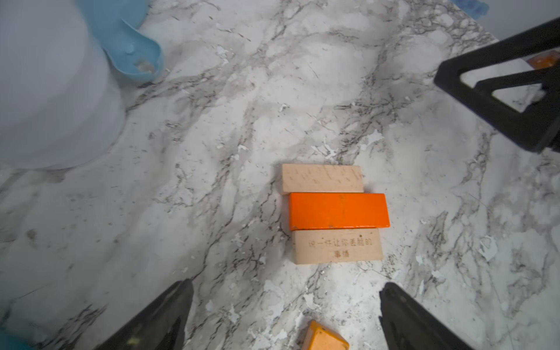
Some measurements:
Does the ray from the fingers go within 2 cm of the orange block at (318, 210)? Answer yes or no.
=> No.
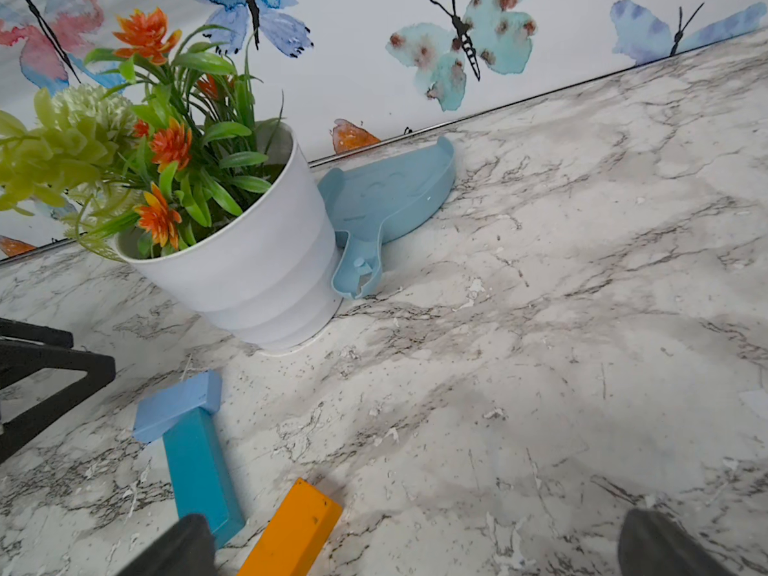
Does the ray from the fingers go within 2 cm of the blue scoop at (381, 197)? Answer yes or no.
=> No.
